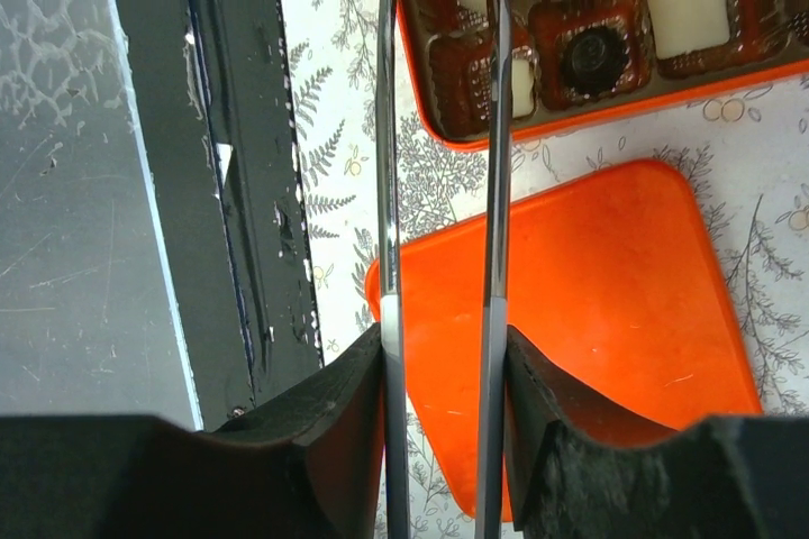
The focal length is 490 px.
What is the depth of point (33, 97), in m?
0.351
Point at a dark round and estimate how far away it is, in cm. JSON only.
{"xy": [596, 51], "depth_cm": 20.4}
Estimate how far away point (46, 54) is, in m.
0.335
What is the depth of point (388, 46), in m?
0.129
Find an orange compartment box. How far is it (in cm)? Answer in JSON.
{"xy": [791, 38], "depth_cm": 16.1}
